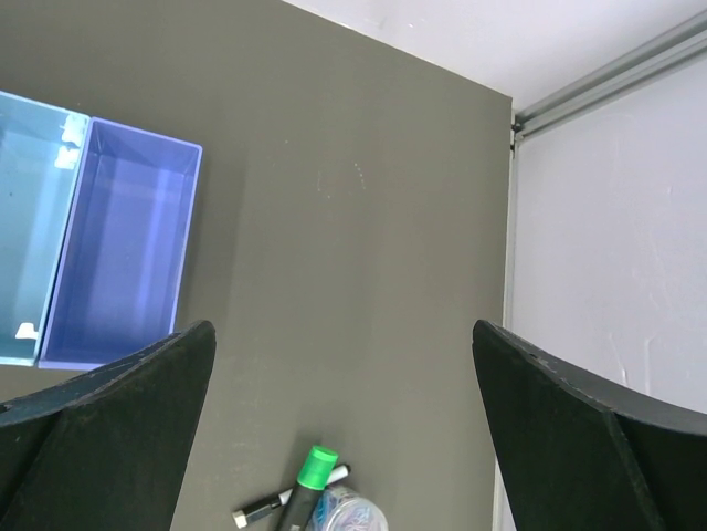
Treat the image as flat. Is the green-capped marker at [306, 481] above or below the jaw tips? below
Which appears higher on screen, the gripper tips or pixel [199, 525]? the gripper tips
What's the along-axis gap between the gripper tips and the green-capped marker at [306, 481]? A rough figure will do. 0.02 m
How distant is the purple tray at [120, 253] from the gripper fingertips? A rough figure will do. 0.28 m
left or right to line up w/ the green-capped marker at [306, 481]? left
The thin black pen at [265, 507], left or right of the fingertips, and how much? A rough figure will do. 0.07 m to the left
